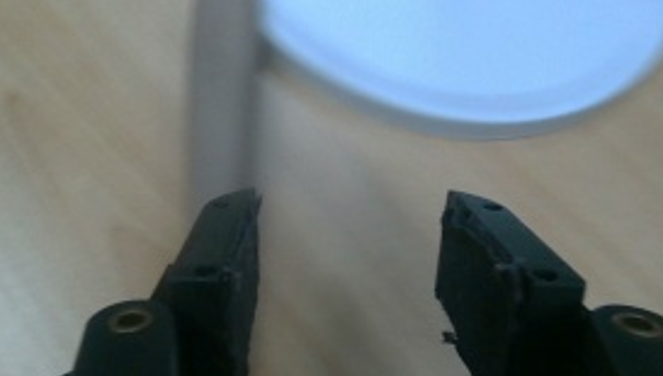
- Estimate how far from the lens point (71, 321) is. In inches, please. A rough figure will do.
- about 6 inches
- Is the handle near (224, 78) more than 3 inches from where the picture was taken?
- yes
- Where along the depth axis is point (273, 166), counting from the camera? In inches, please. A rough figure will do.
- about 7 inches
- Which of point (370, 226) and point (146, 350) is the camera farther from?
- point (370, 226)
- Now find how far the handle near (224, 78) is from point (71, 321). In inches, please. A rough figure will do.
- about 4 inches
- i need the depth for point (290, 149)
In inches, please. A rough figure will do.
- about 7 inches
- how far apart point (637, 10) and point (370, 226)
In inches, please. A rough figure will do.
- about 6 inches
